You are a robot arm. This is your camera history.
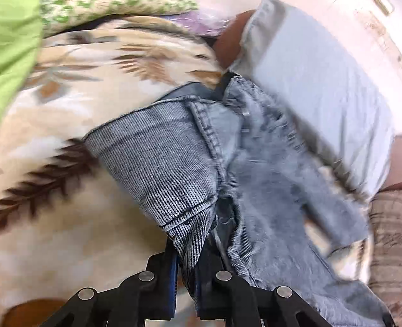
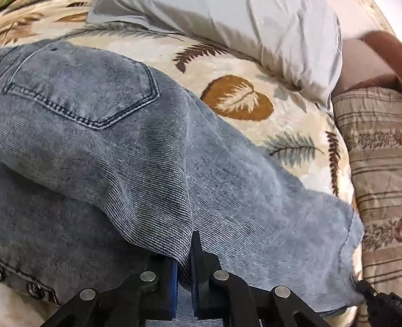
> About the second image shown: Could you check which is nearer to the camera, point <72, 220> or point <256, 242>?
Point <72, 220>.
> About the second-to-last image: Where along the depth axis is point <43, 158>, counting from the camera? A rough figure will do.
156mm.
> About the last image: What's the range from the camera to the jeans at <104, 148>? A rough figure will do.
102mm.
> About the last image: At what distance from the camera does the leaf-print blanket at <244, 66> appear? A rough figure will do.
356mm.
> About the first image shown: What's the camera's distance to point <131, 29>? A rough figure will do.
354mm.
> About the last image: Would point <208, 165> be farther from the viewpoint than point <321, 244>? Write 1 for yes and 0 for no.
0
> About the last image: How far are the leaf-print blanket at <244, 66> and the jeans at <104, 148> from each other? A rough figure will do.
345mm.
